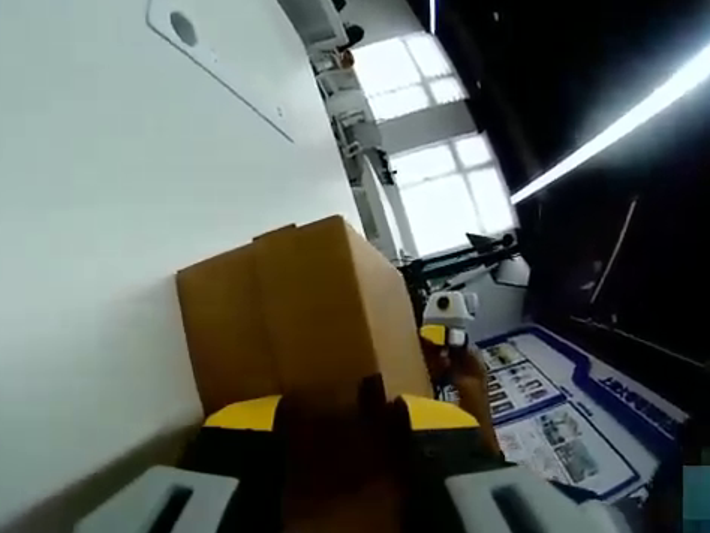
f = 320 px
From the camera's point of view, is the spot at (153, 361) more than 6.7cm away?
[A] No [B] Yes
B

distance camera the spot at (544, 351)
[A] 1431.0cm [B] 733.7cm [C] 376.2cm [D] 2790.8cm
C

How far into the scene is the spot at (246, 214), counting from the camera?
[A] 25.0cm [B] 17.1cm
A

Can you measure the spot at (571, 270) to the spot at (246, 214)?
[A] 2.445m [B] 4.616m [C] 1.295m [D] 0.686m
B

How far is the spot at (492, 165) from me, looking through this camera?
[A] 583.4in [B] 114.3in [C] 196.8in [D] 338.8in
C

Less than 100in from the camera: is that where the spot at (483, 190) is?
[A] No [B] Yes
A

